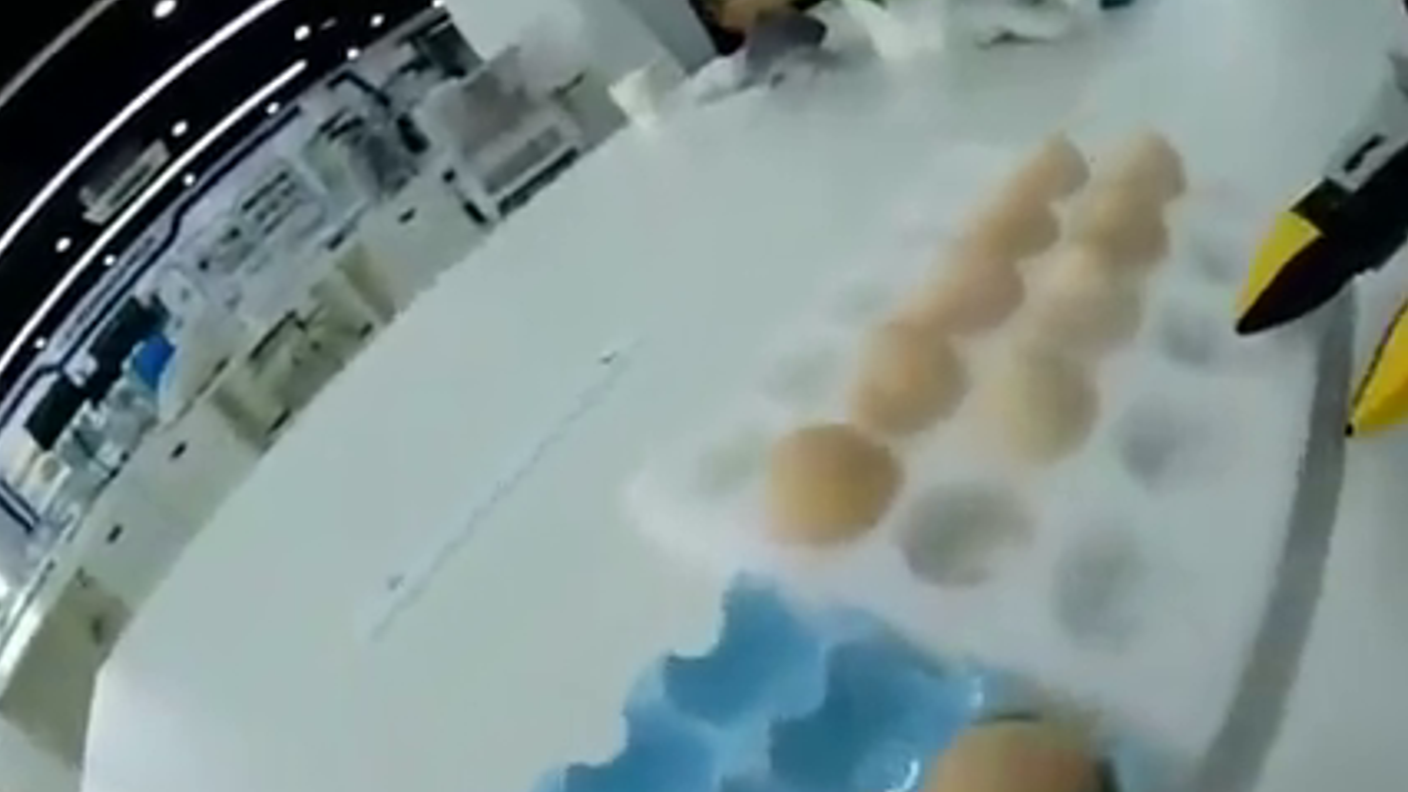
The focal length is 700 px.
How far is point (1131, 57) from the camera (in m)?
0.403
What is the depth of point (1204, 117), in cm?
30.9
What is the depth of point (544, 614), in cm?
31.6
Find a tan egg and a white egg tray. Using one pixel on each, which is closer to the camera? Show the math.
Tan egg: at (833, 475), depth: about 21.3 cm
White egg tray: at (1104, 574), depth: about 16.1 cm
Compare the depths: 16.1 < 21.3
Closer to the camera: white egg tray
